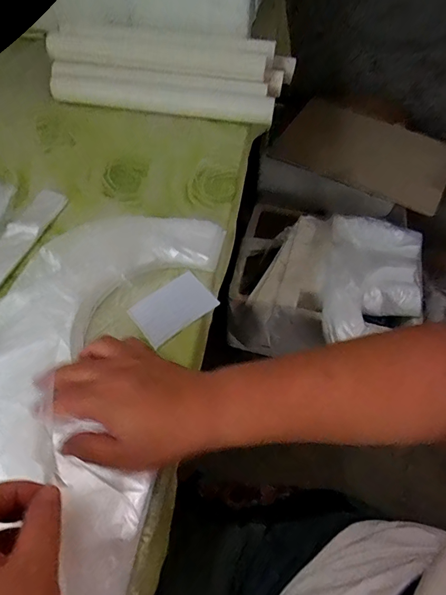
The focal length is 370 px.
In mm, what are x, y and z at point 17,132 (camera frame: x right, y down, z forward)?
(-310, -249, 561)

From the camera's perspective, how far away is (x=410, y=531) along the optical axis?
350 mm

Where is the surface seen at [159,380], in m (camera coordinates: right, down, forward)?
(-0.050, 0.065, 0.294)

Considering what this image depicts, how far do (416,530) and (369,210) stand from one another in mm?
817

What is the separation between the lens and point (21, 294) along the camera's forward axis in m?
0.37

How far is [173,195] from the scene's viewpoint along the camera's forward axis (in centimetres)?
51.5

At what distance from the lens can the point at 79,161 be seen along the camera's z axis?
0.55 m

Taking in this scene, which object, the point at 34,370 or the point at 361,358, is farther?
the point at 34,370

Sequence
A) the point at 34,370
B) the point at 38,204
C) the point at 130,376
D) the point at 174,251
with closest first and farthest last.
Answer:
the point at 130,376
the point at 34,370
the point at 174,251
the point at 38,204

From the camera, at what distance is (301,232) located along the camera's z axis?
92.4 cm

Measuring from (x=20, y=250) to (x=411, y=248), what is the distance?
837mm

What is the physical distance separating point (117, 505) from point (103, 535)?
0.072 feet

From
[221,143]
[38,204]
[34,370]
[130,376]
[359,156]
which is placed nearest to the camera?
[130,376]

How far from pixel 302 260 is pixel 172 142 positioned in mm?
439

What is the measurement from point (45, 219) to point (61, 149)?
5.79 inches

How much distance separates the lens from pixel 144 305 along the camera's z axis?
413mm

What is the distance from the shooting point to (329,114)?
1.14 metres

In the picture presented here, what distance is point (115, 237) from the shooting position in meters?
0.44

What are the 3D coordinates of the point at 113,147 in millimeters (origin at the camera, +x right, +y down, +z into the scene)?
(-163, -224, 555)

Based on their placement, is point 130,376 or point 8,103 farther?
point 8,103

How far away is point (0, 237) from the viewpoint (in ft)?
1.50

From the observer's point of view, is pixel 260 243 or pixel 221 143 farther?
pixel 260 243

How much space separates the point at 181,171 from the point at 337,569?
496 millimetres
